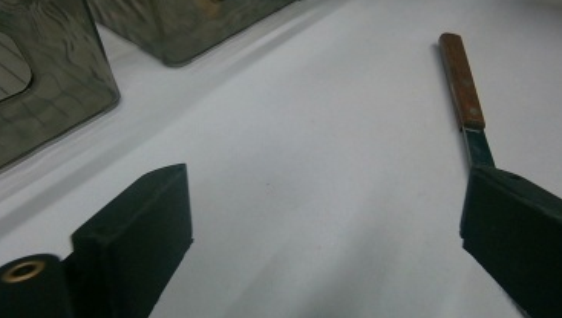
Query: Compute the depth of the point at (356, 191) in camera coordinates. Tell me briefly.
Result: Around 0.165 m.
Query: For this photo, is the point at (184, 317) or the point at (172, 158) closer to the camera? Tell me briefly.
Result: The point at (184, 317), by the look of it.
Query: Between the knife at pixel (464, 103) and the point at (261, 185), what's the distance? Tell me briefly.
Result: Approximately 0.136 m.
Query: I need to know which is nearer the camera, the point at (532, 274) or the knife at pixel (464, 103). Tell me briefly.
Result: Looks like the point at (532, 274).
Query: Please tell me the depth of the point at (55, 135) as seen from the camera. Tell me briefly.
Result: Roughly 0.169 m from the viewpoint.
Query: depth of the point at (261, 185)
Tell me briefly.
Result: I'd say 0.163 m.
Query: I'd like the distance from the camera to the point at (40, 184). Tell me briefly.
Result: It's about 0.155 m away.
